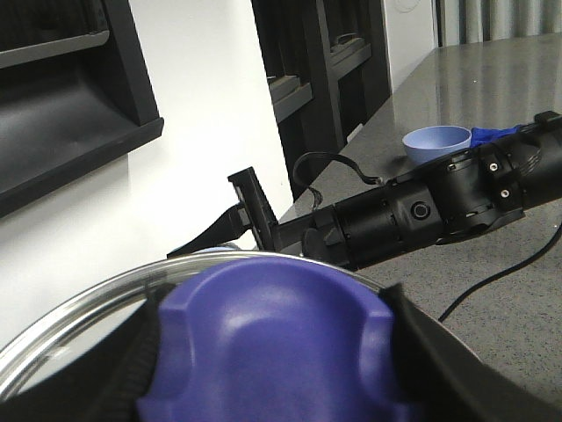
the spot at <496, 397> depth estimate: 6 centimeters
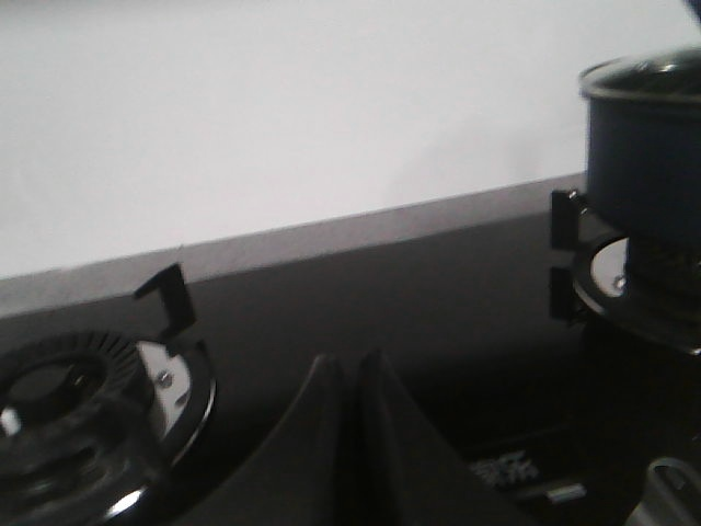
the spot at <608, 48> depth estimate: 58 centimeters
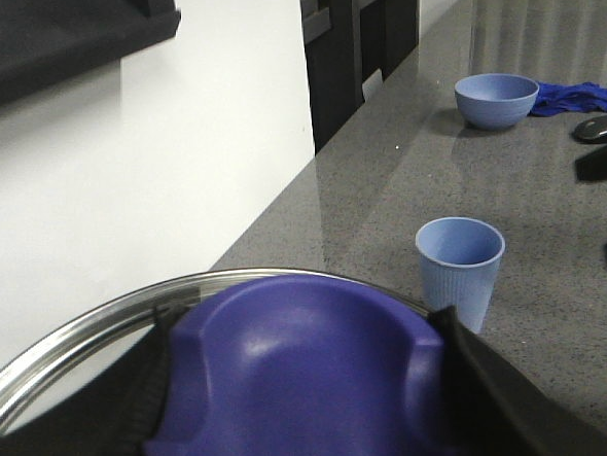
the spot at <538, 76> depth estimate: 110 centimeters
